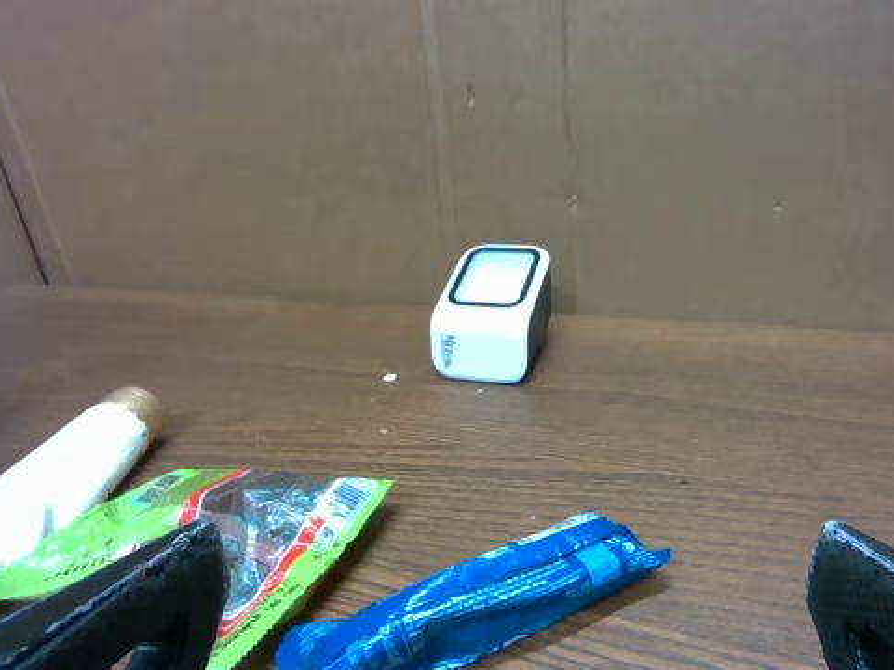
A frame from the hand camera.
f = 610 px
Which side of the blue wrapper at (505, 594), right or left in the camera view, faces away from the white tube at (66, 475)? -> right
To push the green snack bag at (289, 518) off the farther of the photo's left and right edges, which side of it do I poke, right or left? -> left
